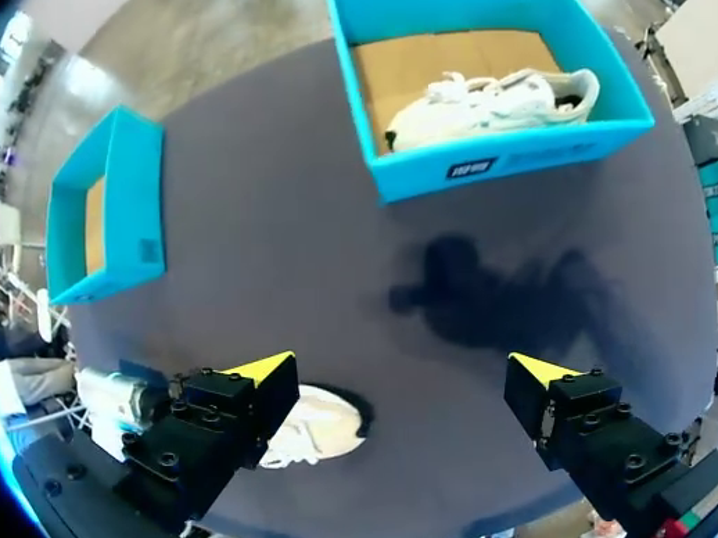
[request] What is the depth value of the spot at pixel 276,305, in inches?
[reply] about 16.1 in
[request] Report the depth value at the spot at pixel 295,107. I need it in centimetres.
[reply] about 40.9 cm
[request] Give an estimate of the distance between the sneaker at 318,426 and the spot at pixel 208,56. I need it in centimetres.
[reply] about 217.5 cm
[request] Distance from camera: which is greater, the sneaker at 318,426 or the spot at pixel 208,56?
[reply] the spot at pixel 208,56
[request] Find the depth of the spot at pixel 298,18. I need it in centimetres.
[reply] about 127.4 cm
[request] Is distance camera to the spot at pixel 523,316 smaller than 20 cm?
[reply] no
